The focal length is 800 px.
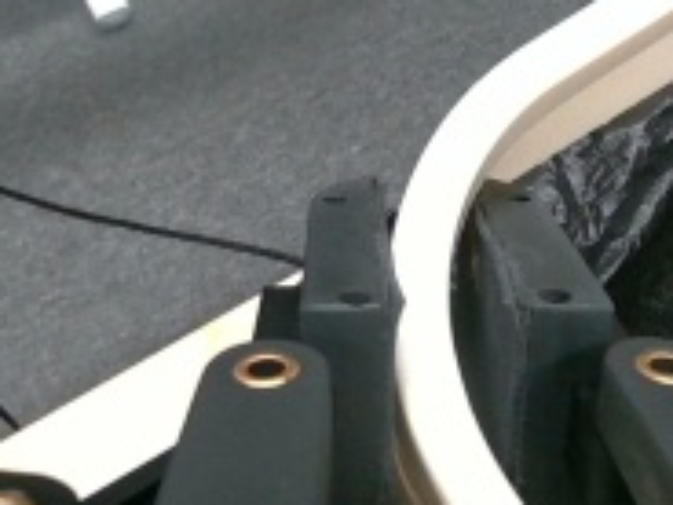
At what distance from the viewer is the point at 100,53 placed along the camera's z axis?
141.2 cm

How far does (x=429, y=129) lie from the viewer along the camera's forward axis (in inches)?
49.56

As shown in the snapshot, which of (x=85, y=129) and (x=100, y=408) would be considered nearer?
(x=100, y=408)

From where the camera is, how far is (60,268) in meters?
1.195

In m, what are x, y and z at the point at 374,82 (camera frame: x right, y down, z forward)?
(0.065, -0.286, 1.318)

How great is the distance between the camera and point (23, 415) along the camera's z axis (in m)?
1.086

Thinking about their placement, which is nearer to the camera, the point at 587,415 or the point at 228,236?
the point at 587,415

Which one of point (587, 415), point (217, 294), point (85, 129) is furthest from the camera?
point (85, 129)

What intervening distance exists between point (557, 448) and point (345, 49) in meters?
1.334

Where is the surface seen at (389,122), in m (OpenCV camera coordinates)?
(0.086, -0.210, 1.272)

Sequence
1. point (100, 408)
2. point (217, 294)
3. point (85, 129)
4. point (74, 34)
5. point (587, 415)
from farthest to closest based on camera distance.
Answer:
point (74, 34) > point (85, 129) > point (217, 294) > point (100, 408) > point (587, 415)

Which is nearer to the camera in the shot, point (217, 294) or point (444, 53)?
point (217, 294)

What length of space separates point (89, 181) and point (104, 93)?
0.609 feet

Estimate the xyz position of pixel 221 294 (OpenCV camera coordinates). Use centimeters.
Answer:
(-16.5, 5.9, 115.0)

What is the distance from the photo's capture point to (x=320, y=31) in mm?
1388

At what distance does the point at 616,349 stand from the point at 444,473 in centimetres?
2.1

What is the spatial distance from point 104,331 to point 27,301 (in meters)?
0.135

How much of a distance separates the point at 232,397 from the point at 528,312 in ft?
0.097

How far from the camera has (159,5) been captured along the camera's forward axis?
146.0 centimetres

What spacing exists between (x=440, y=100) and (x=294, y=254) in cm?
35.9

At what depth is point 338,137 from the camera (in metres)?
1.268

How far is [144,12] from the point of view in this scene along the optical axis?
1.453 metres

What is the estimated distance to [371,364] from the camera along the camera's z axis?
3.17 inches
